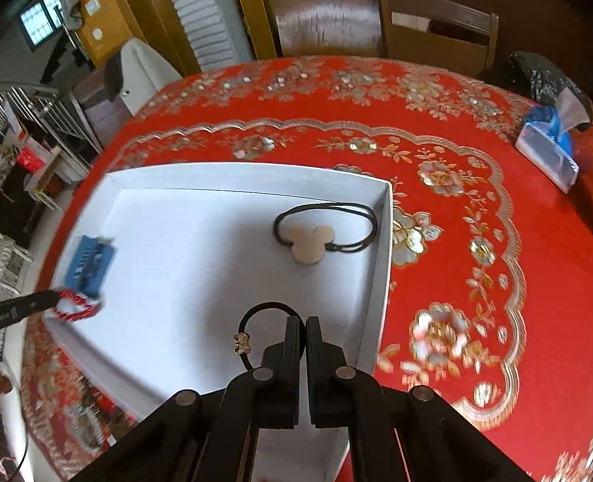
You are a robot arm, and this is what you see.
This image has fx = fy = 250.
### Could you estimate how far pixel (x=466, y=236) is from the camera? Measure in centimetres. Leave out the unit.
17.3

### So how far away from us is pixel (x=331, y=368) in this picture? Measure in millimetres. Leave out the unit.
79

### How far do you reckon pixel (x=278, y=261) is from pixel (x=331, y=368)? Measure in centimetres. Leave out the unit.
11.3

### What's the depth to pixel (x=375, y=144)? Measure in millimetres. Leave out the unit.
236

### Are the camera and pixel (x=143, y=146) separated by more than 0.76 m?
No

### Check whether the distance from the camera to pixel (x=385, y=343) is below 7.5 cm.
No

